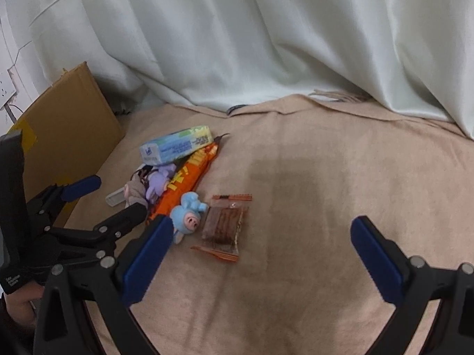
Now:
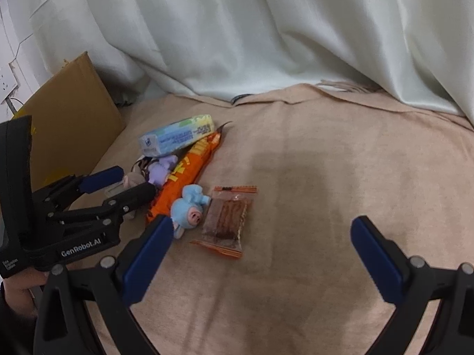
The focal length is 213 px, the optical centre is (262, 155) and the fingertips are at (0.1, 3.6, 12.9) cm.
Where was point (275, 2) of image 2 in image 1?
[269, 15]
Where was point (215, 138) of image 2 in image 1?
[213, 149]
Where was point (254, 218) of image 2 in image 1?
[251, 224]
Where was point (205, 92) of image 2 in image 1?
[201, 103]
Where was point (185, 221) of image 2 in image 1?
[183, 226]
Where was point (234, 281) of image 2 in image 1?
[233, 283]
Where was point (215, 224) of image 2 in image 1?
[213, 230]
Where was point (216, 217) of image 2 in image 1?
[214, 224]
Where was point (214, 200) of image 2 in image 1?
[212, 208]
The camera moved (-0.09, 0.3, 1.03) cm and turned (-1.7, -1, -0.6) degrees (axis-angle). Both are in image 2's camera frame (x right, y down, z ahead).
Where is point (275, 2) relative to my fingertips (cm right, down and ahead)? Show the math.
In image 1: (269, 15)
Lens distortion: too large to triangulate
Estimated depth ≈ 20.0 cm
Right of the camera ≈ 1.5 cm
Down from the camera ≈ -17.7 cm
From the fingertips = (right, down, depth) - fingertips = (1.5, -17.7, 20.0) - (0.1, 3.6, 12.9) = (1.4, -21.3, 7.1) cm
Between the fingers? no
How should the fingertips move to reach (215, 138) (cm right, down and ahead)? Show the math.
In image 1: (213, 149)
Lens distortion: small
Corrected for the turn = (213, 149) rotated by (1.7, 1, 0.6) degrees = (217, 142)
Shift in y = 142 - 138 = 4 px, too small to triangulate
Estimated depth ≈ 21.8 cm
Right of the camera = (x - centre x) · depth / focal length = (215 - 262) · 21.8 / 213 = -4.8 cm
Down from the camera = (y - centre y) · depth / focal length = (138 - 155) · 21.8 / 213 = -1.7 cm
From the fingertips = (right, down, depth) - fingertips = (-4.8, -1.7, 21.8) - (0.1, 3.6, 12.9) = (-4.9, -5.3, 8.9) cm
Between the fingers? no
